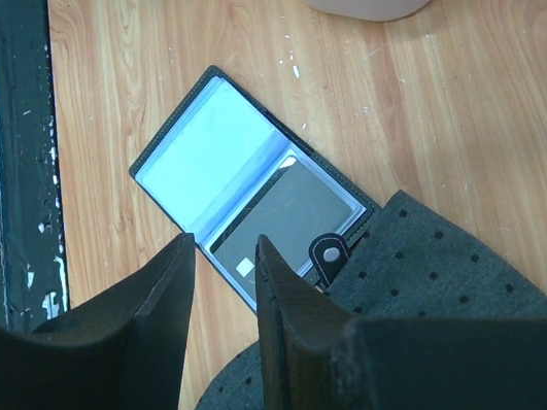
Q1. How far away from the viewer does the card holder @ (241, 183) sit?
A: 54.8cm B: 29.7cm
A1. B

